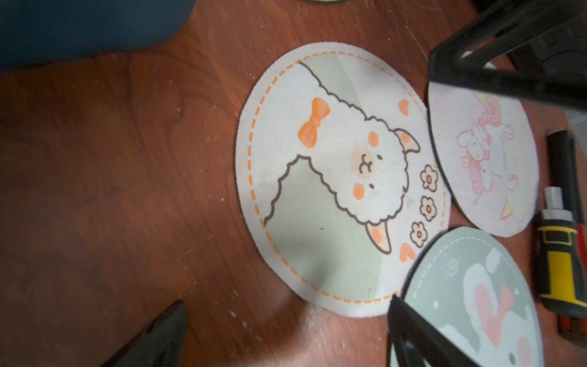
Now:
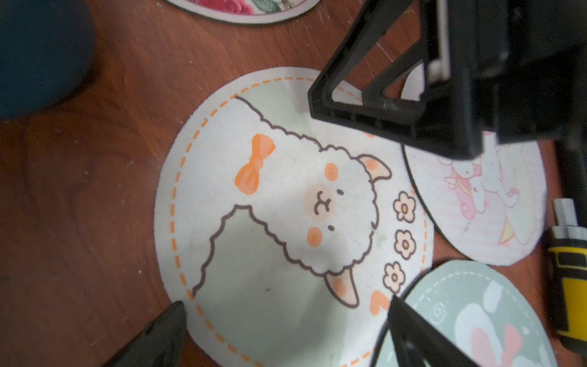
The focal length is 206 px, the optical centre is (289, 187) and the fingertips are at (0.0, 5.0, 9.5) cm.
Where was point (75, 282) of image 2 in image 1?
[173, 201]
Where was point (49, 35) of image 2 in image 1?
out of view
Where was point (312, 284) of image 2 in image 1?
[356, 229]
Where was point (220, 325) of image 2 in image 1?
[284, 251]
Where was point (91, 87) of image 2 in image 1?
[181, 35]
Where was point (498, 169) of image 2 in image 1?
[502, 157]
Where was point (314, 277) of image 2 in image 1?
[357, 224]
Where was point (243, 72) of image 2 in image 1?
[304, 42]
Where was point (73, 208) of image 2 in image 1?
[168, 138]
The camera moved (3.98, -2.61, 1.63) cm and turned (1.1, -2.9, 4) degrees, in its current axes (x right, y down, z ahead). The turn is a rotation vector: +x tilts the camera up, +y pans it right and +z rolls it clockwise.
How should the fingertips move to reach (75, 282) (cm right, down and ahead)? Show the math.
Match in image 1: (173, 201)
Lens distortion: small
Corrected for the turn = (173, 201) rotated by (-1.1, 2.9, -4) degrees = (188, 212)
Disparity in x = 188 − 75 = 113 px
Pixels from centre = 188 − 289 = -101 px
Depth = (focal length × move right − pixels from centre × move ahead) ÷ disparity = (206 × 3.98 − (-101) × 1.63) ÷ 113 = (819.88 − (-164.63)) ÷ 113 = 984.51 ÷ 113 = 8.7 cm
Right of the camera ≈ -9.1 cm
Down from the camera ≈ 3.8 cm
From the fingertips = (right, down, depth) − fingertips = (-9.1, 3.8, 8.7) − (0.0, 5.0, 9.5) = (-9.1, -1.2, -0.8) cm
If I closed now, would that point be between the fingertips? no
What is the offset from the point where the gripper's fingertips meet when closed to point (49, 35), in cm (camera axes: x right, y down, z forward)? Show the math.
Match in image 1: out of view, so can't triangulate
Depth by eye ≈ 7.5 cm
Right of the camera ≈ -8.8 cm
Down from the camera ≈ -5.2 cm
From the fingertips = (right, down, depth) − fingertips = (-8.8, -5.2, 7.5) − (0.0, 5.0, 9.5) = (-8.8, -10.2, -2.0) cm
If I closed now, would that point be between the fingertips? no
